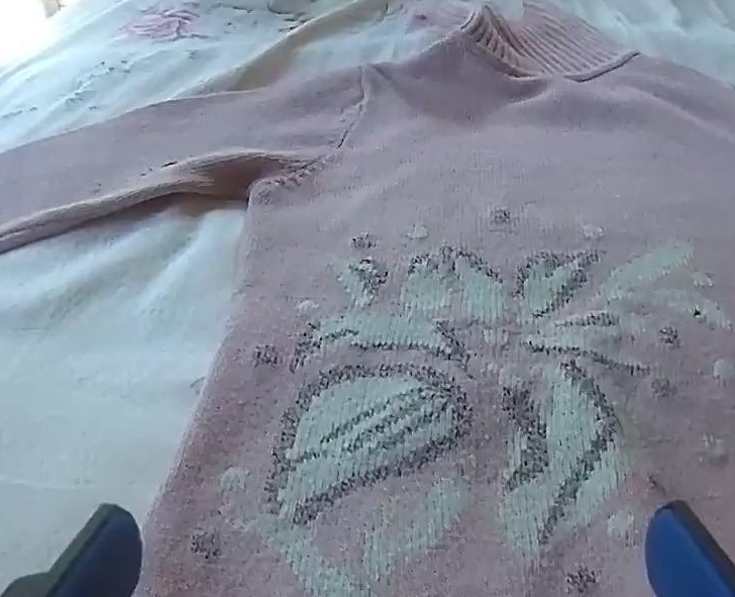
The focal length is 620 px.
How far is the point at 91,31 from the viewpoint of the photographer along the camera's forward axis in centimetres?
65.6

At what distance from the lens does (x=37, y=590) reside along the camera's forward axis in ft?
0.26

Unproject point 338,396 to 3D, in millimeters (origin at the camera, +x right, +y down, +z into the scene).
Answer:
(-13, 45, 282)

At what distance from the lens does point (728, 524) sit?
229 millimetres

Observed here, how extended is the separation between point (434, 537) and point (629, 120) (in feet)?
1.15

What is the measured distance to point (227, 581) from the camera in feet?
0.72

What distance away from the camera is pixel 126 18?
67.9cm

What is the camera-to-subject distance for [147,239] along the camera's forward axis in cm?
36.9

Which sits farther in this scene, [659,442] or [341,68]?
[341,68]

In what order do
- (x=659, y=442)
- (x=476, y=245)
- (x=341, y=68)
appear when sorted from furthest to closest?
(x=341, y=68) > (x=476, y=245) > (x=659, y=442)

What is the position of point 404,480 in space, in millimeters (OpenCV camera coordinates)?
(15, 75, 249)

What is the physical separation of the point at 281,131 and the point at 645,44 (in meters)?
0.36

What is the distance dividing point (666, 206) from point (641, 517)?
215 mm

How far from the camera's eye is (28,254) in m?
0.36

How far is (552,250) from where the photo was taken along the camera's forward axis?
34.2 cm

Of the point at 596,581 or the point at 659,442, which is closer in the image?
the point at 596,581

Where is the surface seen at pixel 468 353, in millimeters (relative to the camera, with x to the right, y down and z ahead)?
(49, 26, 295)

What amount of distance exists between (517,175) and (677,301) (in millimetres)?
139

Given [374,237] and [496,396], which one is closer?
[496,396]

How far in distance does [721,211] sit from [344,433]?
0.28 metres

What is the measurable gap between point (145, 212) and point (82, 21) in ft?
1.67

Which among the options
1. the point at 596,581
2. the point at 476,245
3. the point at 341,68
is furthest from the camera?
the point at 341,68

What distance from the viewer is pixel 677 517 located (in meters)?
0.10
